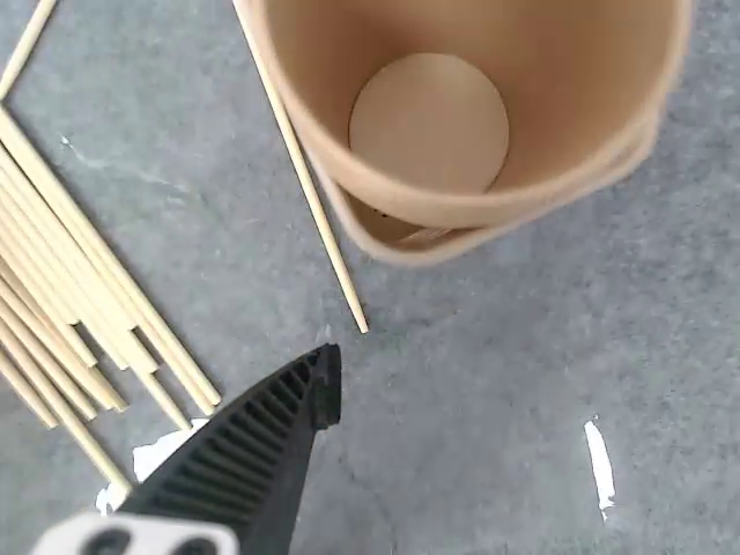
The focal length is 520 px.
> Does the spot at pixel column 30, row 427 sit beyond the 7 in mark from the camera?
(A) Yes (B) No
A
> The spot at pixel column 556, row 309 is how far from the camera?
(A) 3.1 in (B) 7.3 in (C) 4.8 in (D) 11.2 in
D
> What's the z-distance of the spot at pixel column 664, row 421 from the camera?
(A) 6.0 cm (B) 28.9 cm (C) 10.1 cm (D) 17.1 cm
B
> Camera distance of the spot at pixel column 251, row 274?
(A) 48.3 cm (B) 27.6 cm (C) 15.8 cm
B
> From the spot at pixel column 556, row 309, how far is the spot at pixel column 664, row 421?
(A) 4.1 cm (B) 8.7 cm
B
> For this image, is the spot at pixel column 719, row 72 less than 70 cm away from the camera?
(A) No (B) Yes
B
